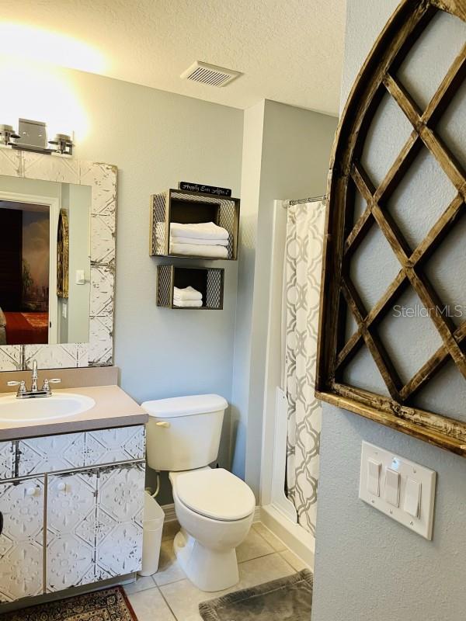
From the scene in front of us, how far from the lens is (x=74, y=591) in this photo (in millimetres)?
2107

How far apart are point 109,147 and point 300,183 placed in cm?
111

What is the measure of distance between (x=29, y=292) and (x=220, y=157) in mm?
1318

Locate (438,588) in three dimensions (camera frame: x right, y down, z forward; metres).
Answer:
(0.33, 0.45, 0.76)

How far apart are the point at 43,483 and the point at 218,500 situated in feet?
2.56

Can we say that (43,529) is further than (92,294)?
No

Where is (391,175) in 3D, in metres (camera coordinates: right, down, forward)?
(0.28, -0.24, 0.83)

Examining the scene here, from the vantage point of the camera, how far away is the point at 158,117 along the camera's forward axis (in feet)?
8.53

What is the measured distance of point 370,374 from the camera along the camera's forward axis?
0.92 m

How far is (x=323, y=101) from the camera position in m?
2.64

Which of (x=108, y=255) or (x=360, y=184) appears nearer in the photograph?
(x=360, y=184)

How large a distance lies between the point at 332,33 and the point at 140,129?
3.67ft

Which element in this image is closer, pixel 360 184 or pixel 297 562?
pixel 360 184

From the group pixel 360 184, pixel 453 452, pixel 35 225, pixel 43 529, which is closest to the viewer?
pixel 453 452

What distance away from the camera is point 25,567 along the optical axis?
192 centimetres

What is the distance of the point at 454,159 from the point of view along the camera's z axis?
0.73 m

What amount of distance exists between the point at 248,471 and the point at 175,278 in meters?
1.23

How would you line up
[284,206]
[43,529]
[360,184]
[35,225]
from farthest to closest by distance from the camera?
[284,206]
[35,225]
[43,529]
[360,184]

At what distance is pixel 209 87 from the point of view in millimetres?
2500

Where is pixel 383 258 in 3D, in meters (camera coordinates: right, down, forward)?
(0.28, -0.10, 0.89)

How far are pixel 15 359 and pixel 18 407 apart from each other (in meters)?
0.28

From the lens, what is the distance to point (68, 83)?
2361 mm

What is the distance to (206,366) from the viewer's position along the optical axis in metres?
2.86
